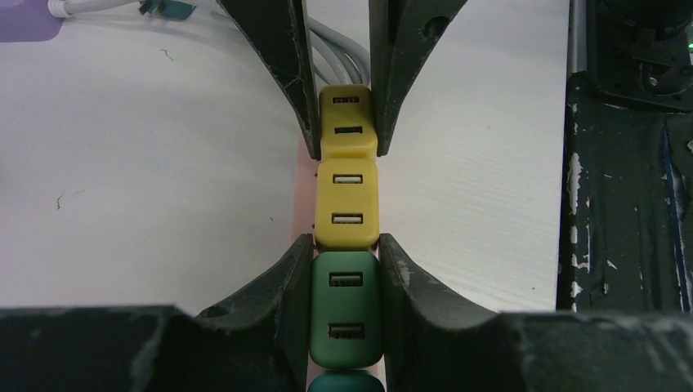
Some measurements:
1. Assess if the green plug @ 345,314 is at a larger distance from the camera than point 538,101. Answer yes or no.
no
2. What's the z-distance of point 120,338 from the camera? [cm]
approximately 3.3 centimetres
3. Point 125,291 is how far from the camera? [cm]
approximately 19.8 centimetres
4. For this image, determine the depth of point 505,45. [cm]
approximately 28.7 centimetres
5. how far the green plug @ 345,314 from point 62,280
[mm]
approximately 183 millimetres
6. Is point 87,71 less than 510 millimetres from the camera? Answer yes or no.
yes
